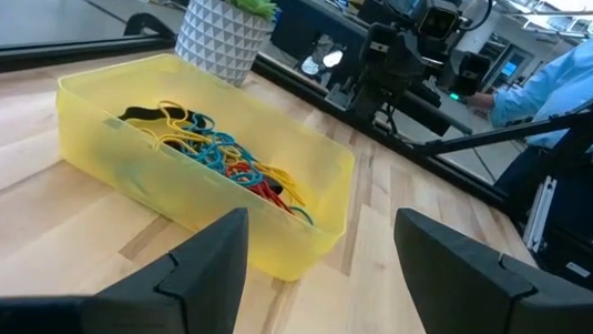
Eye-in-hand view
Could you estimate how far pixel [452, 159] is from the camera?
About 65.3 cm
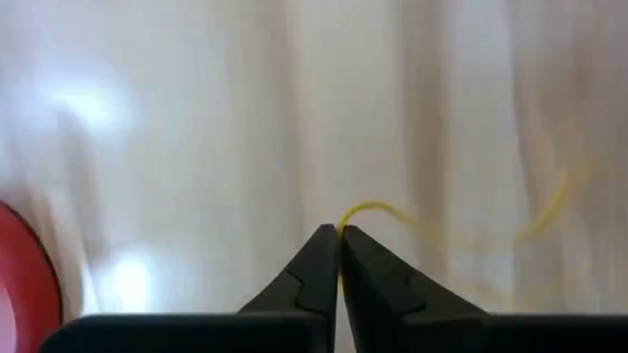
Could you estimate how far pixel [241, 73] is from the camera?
About 17.8 cm
